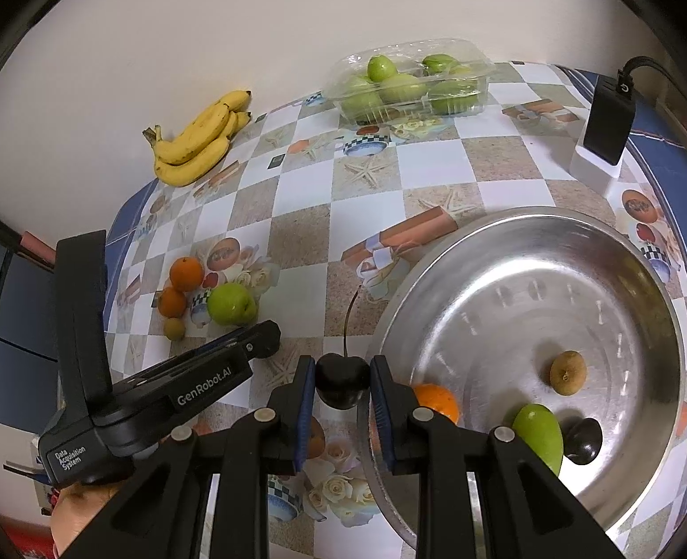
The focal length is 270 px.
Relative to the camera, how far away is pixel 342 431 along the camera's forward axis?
16.7 centimetres

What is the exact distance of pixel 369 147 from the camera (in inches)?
10.30

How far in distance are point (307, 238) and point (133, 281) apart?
347 millimetres

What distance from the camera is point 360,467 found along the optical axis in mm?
152

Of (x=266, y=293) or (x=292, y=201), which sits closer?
(x=266, y=293)

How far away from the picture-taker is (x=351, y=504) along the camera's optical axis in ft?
0.46

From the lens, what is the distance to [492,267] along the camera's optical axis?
16.5 cm

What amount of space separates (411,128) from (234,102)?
294mm

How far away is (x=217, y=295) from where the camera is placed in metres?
0.21

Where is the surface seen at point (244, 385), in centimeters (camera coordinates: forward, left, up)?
(20.9, 8.4, -9.0)

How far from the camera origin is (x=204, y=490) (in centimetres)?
5.2

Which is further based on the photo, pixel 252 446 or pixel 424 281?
pixel 424 281

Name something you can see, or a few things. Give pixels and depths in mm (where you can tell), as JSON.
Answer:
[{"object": "black adapter", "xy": [607, 117]}, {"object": "green fruit", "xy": [538, 435], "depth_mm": 98}, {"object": "steel bowl", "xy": [541, 215], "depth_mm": 140}, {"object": "dark fruit", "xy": [583, 440]}, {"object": "small brown fruit", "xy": [568, 373]}]

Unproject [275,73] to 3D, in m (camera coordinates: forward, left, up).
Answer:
(0.336, 0.106, 0.332)

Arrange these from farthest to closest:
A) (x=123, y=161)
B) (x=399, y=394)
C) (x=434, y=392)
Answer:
1. (x=123, y=161)
2. (x=434, y=392)
3. (x=399, y=394)

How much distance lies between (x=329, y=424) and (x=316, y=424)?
1.0cm

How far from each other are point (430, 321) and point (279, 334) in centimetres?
11.1

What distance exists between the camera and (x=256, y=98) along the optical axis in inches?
14.84
